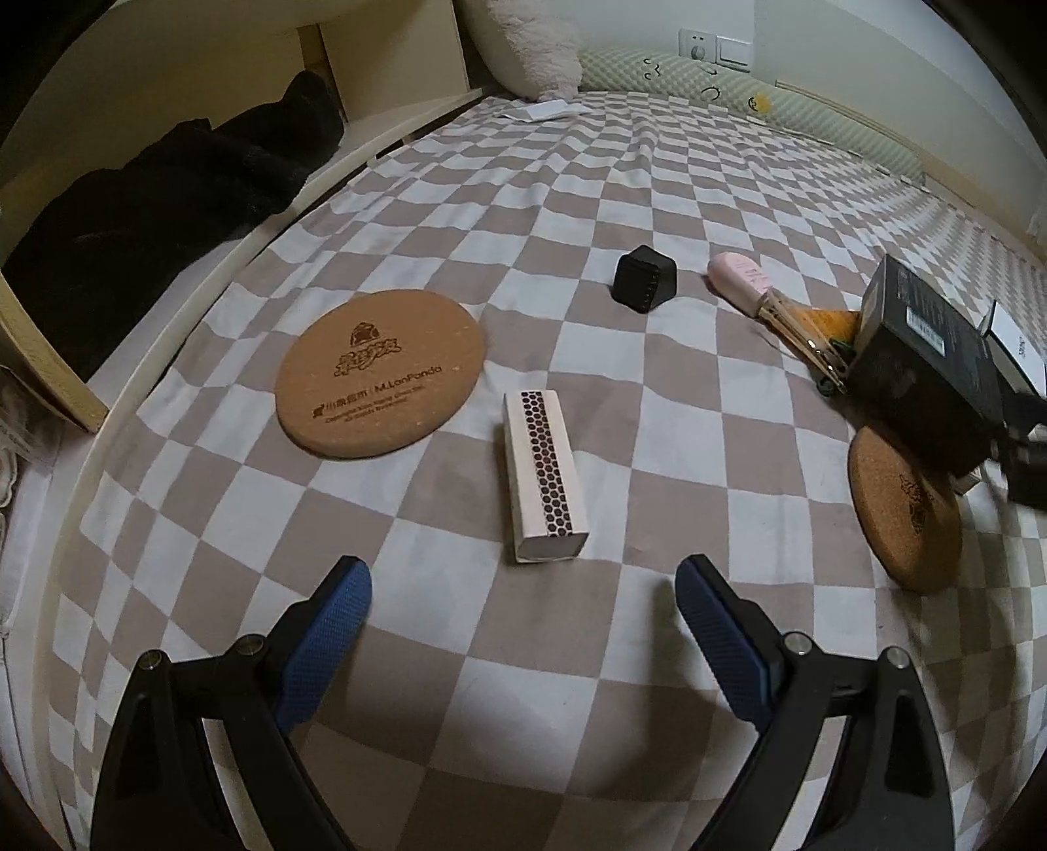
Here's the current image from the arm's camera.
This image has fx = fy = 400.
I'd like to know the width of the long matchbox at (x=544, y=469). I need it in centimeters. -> Somewhere near 2.0 cm.
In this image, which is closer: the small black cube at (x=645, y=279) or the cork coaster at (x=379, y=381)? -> I'd say the cork coaster.
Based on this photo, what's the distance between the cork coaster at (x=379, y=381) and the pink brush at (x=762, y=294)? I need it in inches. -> Best guess: 7.9 in.
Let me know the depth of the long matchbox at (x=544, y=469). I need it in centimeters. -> Its depth is about 11.8 cm.
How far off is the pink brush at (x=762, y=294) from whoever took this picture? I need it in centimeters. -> Somewhere near 18.1 cm.
